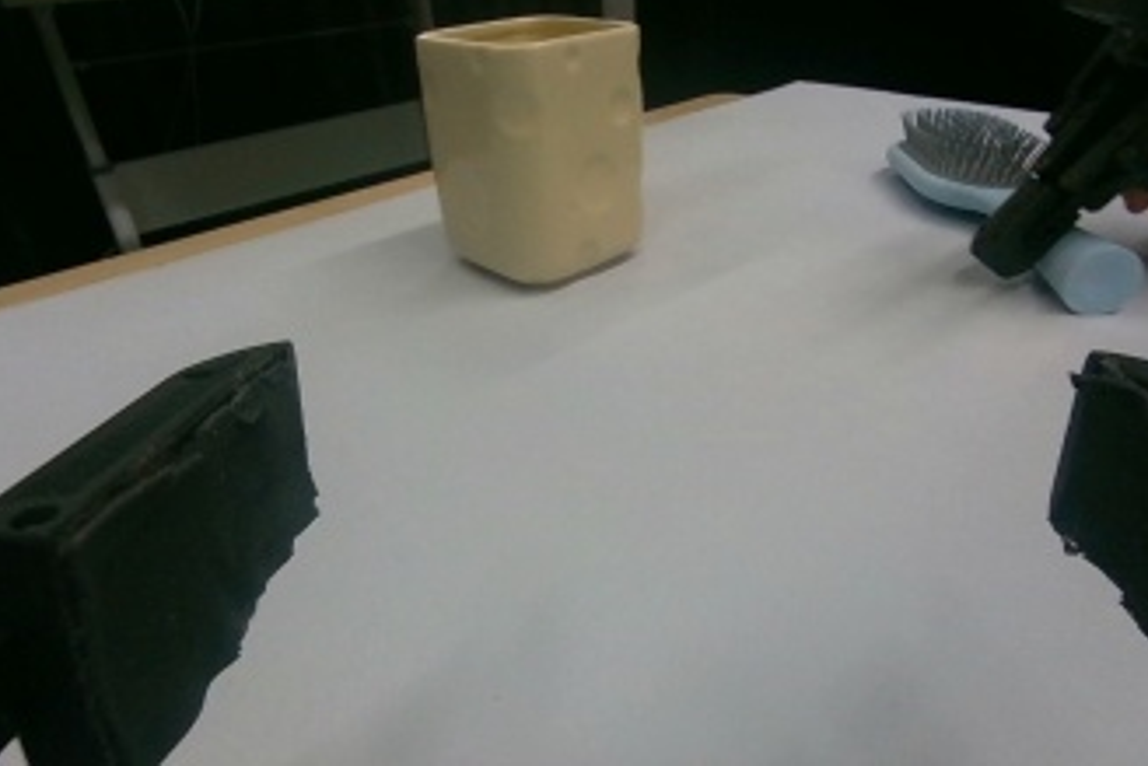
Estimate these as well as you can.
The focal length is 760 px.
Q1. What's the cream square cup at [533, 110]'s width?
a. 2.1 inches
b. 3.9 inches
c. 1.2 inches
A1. b

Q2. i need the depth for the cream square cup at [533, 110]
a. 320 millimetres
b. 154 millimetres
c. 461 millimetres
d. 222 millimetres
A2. a

